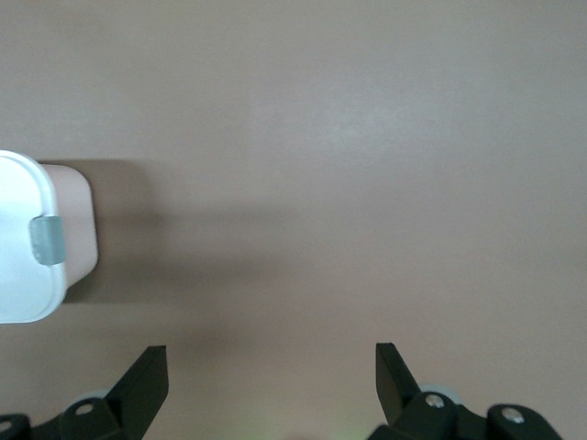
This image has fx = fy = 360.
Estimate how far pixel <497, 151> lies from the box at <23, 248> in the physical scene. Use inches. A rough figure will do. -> 29 inches
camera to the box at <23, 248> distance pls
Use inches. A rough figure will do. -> 19 inches
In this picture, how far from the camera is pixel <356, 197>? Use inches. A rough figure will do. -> 24 inches
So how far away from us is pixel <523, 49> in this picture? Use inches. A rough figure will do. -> 22 inches
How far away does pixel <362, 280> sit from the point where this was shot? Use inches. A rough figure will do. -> 25 inches
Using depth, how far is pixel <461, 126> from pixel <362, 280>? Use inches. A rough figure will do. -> 12 inches
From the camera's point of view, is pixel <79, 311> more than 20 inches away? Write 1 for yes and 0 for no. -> 1
